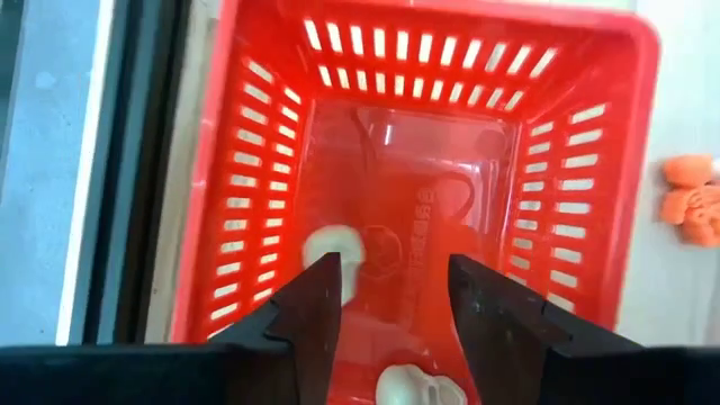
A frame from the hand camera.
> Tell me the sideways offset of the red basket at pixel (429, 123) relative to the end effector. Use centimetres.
Probably 1.6 cm to the right.
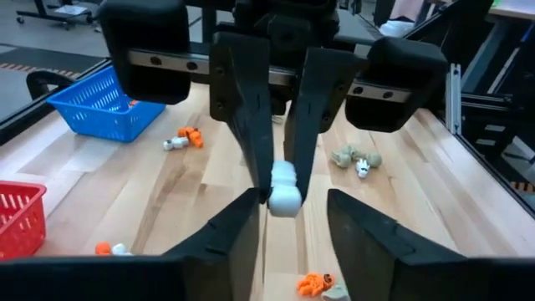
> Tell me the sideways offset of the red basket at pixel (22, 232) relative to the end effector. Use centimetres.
Probably 21.8 cm to the left.
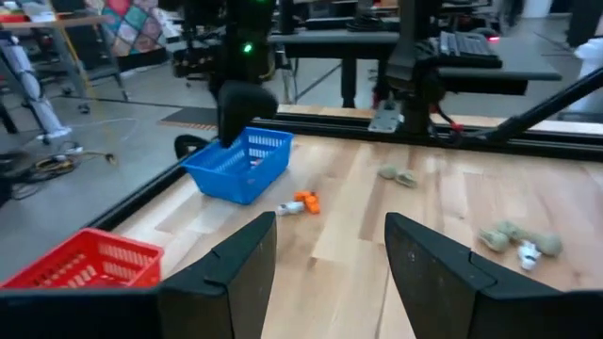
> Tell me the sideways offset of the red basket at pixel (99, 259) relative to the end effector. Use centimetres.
Probably 23.3 cm to the left.
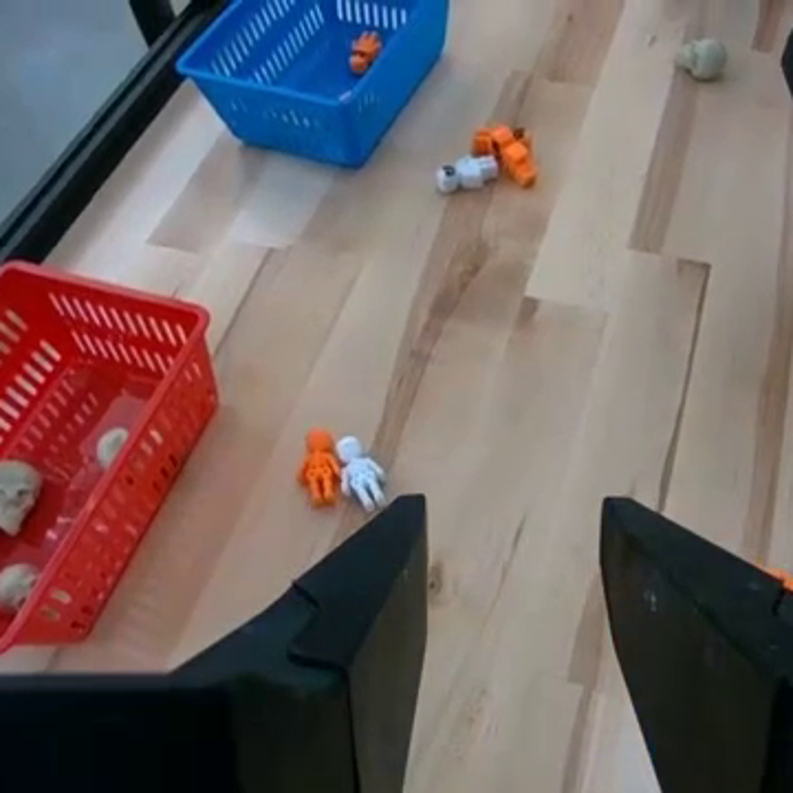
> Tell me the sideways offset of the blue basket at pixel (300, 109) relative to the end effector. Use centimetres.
Probably 9.3 cm to the left.
